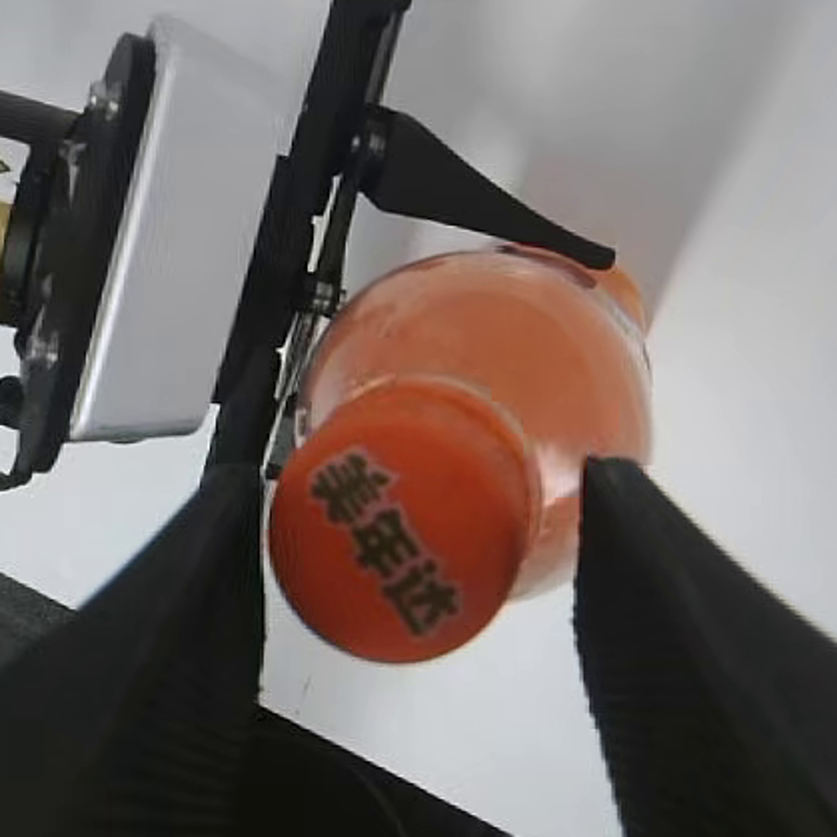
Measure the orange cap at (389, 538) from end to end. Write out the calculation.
True size ≈ 3.3 cm
Endpoints: (306, 622), (507, 421)
Size in the image = √((507 - 306)² + (622 - 421)²) = 284 px
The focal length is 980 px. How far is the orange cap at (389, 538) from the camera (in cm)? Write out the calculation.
Distance from the camera = focal length × true size / size in the image = 980 × 3.3 / 284 = 11.4 cm
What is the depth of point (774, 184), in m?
0.316
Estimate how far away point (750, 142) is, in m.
0.316
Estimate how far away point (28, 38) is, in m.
0.372
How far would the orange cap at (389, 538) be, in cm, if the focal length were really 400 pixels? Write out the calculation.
Distance from the camera = focal length × true size / size in the image = 400 × 3.3 / 284 = 4.6 cm
